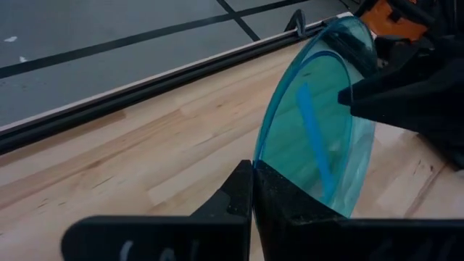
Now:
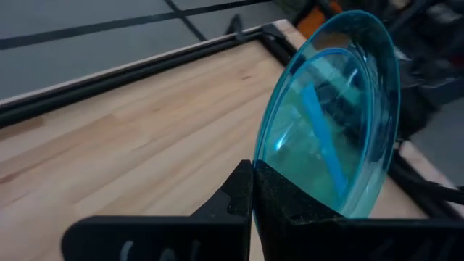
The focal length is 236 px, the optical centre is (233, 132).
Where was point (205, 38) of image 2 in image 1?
[260, 38]
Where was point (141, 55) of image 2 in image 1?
[197, 56]
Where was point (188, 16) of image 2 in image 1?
[244, 16]
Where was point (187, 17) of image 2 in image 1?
[242, 18]
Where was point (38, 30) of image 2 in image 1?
[113, 38]
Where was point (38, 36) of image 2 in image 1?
[113, 43]
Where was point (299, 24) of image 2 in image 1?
[363, 16]
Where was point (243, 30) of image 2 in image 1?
[305, 26]
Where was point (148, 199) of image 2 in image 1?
[211, 192]
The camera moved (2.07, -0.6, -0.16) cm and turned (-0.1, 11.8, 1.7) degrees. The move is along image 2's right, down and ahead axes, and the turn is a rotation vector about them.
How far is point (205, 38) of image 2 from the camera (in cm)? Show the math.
Match in image 1: (260, 38)
Lens distortion: small
With the camera's turn undone = (260, 38) rotated by (0.1, -11.8, -1.7) degrees = (208, 38)
Disparity in x = 208 - 205 = 3 px, too small to triangulate
Estimated depth ≈ 191.8 cm
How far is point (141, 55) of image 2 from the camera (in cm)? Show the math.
Match in image 1: (197, 56)
Lens distortion: small
With the camera's turn undone = (197, 56) rotated by (0.1, -11.8, -1.7) degrees = (142, 53)
Disparity in y = 53 - 55 = -2 px, too small to triangulate
Estimated depth ≈ 154.0 cm
